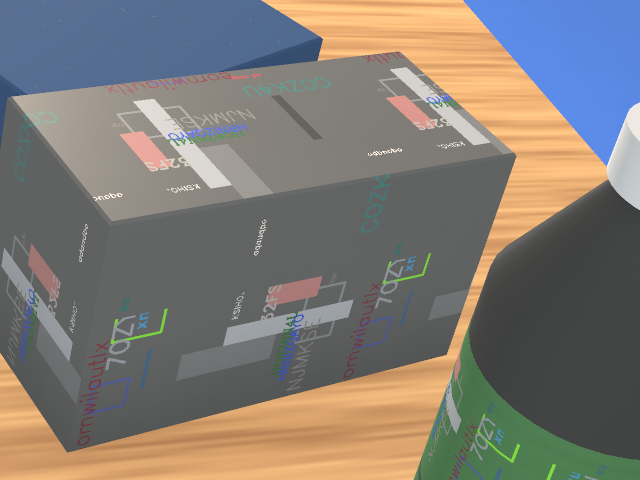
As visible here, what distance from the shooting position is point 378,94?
1.570 ft

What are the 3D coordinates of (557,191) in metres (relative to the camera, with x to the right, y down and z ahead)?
(0.091, -0.019, 0.613)

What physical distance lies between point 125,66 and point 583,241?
220 mm

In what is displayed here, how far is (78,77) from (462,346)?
7.37 inches

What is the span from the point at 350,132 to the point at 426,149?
22 millimetres

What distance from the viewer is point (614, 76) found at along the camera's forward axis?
2.409m

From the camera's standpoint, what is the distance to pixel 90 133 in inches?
16.71

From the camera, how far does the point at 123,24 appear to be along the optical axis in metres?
0.538

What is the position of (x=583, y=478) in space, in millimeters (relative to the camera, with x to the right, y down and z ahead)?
(57, 51, 346)

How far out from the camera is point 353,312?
0.470m

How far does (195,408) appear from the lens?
1.494 ft

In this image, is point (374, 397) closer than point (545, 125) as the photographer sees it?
Yes

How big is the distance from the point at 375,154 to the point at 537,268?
0.371ft

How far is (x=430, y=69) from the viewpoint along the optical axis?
672mm

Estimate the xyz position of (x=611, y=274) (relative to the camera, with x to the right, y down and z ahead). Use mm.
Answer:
(61, 7, 334)

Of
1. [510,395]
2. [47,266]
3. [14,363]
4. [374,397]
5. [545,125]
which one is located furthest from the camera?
[545,125]

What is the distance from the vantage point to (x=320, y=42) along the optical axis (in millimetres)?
564

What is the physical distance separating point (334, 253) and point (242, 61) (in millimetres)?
112

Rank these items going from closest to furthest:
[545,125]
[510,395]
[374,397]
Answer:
[510,395], [374,397], [545,125]

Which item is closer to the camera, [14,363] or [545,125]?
[14,363]

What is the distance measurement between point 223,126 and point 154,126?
20 millimetres

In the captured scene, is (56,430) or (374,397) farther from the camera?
(374,397)

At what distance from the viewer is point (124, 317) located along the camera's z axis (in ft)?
1.365
